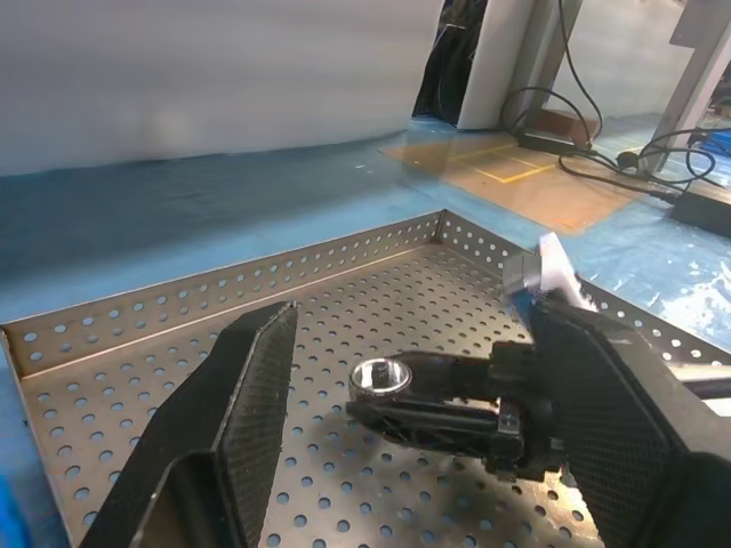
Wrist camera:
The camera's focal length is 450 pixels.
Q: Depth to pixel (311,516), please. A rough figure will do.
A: Estimated at 22 centimeters.
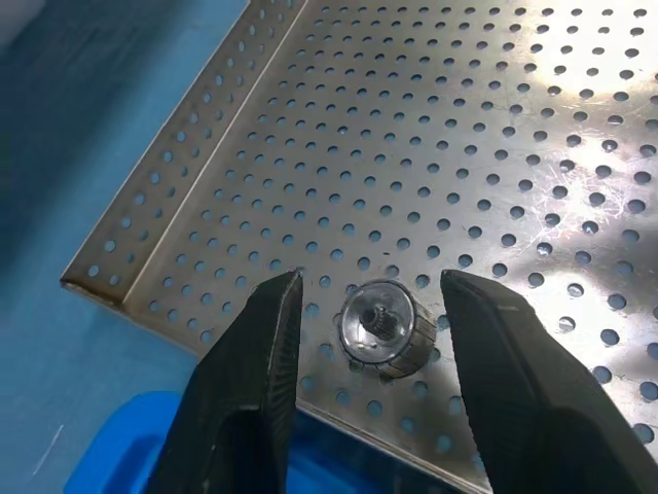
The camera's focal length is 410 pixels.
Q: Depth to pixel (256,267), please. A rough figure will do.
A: Estimated at 22 centimeters.
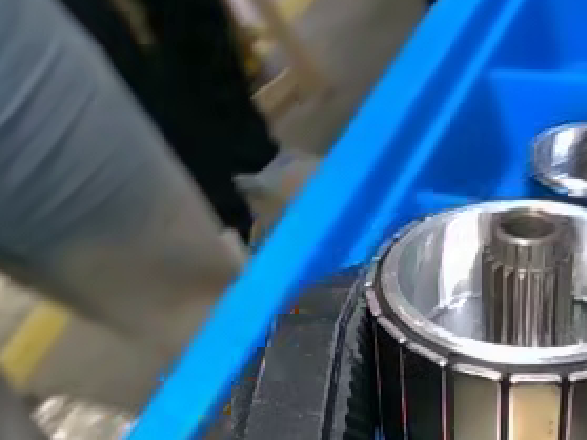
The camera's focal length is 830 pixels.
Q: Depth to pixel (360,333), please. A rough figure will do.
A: Estimated at 8 centimeters.
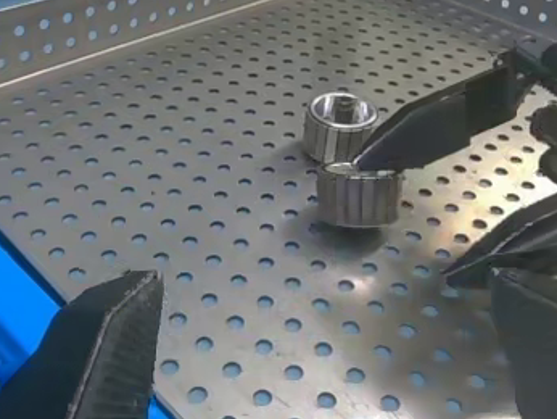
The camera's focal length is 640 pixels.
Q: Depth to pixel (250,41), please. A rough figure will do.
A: Estimated at 42 centimeters.
